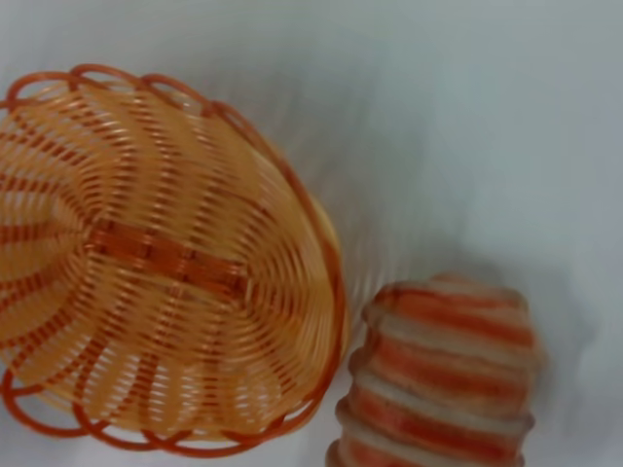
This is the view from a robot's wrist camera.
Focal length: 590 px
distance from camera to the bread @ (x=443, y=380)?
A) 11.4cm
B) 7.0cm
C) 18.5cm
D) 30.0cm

C

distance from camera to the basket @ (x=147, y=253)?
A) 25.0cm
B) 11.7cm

A

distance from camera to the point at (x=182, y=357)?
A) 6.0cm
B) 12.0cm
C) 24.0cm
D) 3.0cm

C

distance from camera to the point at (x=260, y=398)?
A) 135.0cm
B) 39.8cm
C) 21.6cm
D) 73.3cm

C

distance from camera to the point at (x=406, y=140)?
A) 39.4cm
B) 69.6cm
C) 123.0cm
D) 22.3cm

D

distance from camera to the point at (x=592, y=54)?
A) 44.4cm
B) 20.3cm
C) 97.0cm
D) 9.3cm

B

